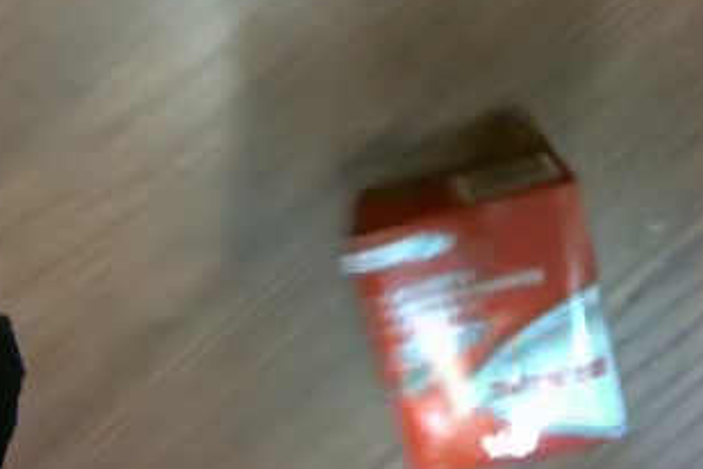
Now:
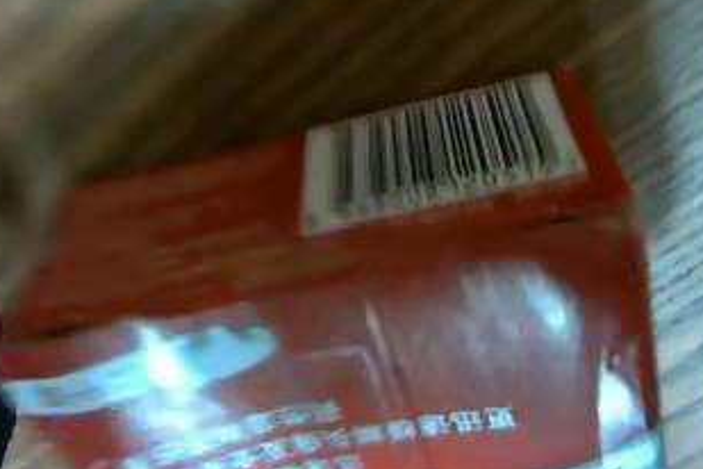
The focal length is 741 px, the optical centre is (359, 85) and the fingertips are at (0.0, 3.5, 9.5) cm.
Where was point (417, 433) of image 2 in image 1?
[506, 284]
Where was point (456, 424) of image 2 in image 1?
[521, 279]
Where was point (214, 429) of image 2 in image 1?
[427, 281]
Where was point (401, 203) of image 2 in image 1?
[493, 189]
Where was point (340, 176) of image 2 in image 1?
[467, 185]
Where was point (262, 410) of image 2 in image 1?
[446, 273]
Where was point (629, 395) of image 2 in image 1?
[582, 265]
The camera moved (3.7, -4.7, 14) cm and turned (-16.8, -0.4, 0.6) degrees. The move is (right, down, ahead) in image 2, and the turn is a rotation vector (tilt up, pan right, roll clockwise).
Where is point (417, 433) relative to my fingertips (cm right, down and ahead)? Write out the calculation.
In image 1: (506, 284)
Lens distortion: small
Corrected for the turn = (506, 284) rotated by (16.8, 0.4, -0.6) degrees = (507, 61)
Disparity in y = 61 − 433 = -372 px
Pixels from centre = 61 − 85 = -24 px
Depth = (focal length × move down − pixels from centre × move ahead) / disparity = (741 × (-4.7) − (-24) × 14) / (-372) = (-3482.7 − (-336)) / (-372) = -3146.7 / (-372) = 8.5 cm
Right of the camera = (x − centre x) × depth / focal length = (417 − 359) × 8.5 / 741 = 0.7 cm
Down from the camera = (y − centre y) × depth / focal length = (433 − 85) × 8.5 / 741 = 4.0 cm
Offset = (right, down, depth) − fingertips = (0.7, 4.0, 8.5) − (0.0, 3.5, 9.5) = (0.7, 0.5, -1.0) cm
Between the fingers? yes
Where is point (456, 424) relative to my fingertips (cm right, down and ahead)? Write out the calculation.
In image 1: (521, 279)
Lens distortion: small
Corrected for the turn = (521, 279) rotated by (16.8, 0.4, -0.6) degrees = (522, 56)
Disparity in y = 56 − 424 = -368 px
Pixels from centre = 56 − 85 = -29 px
Depth = (focal length × move down − pixels from centre × move ahead) / disparity = (741 × (-4.7) − (-29) × 14) / (-368) = (-3482.7 − (-406)) / (-368) = -3076.7 / (-368) = 8.4 cm
Right of the camera = (x − centre x) × depth / focal length = (456 − 359) × 8.4 / 741 = 1.1 cm
Down from the camera = (y − centre y) × depth / focal length = (424 − 85) × 8.4 / 741 = 3.8 cm
Offset = (right, down, depth) − fingertips = (1.1, 3.8, 8.4) − (0.0, 3.5, 9.5) = (1.1, 0.3, -1.1) cm
Between the fingers? yes
